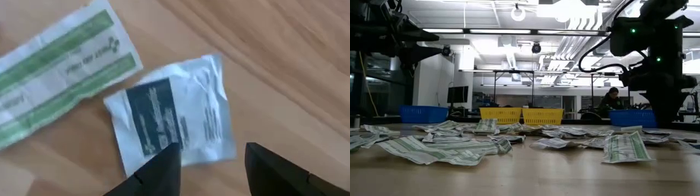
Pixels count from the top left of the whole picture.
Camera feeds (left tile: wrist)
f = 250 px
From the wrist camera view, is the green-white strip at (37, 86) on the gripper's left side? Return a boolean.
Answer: true
